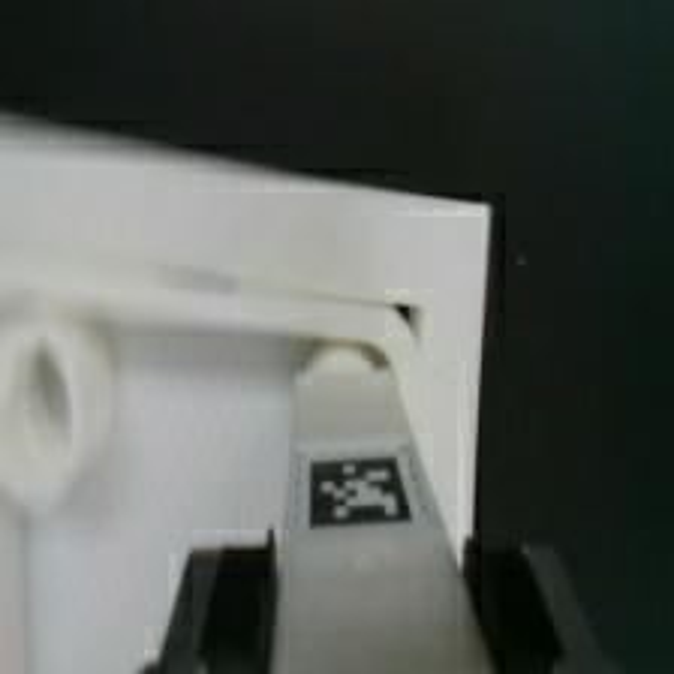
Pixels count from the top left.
What is the depth value of pixel 558,112? Roughly is fine. Spell it out. seven inches
From where this photo was taken, how far away is pixel 329,341? Roughly is fine. Spell it out. six inches
What's the depth of pixel 224,326 in this frame? Roughly is fine. Spell it out. seven inches
How far does pixel 558,112 sit from pixel 224,326? Roughly is fine. Spell it out. five inches
how far apart pixel 624,221 and pixel 61,645
Roughly is fine. Spell it out. nine inches
